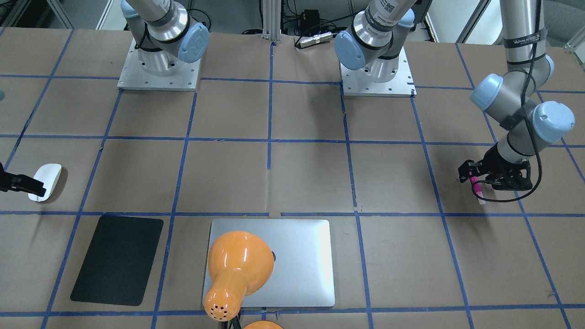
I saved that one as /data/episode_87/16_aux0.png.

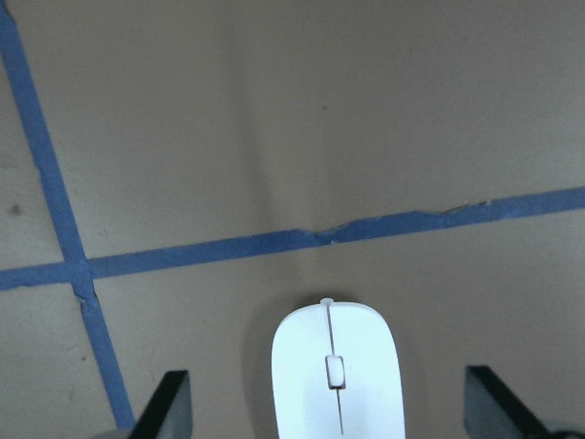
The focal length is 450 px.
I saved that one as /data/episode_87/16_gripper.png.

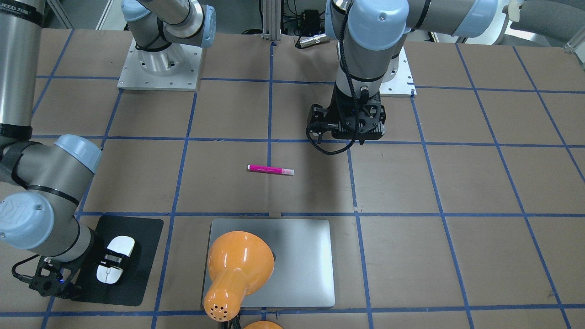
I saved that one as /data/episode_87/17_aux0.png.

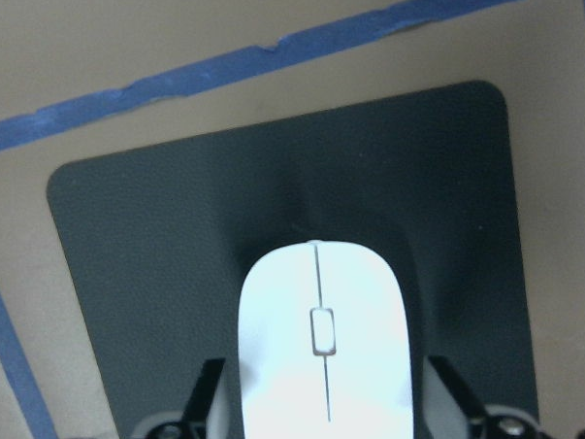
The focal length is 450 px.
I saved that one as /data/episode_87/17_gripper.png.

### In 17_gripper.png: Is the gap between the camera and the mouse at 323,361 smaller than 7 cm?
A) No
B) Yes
A)

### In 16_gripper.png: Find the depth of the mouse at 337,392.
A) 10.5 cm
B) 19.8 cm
B)

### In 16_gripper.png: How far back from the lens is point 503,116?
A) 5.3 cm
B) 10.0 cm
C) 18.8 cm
C)

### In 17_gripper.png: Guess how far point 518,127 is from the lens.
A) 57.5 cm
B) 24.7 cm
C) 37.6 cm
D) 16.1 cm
D)

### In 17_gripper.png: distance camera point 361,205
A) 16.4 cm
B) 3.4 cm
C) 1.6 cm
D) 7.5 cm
A)

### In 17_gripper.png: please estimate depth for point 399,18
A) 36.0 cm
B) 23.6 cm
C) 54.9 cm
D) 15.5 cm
D)

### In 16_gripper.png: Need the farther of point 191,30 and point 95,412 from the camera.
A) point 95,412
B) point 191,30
A)

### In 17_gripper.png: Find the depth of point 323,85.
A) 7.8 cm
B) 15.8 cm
B)

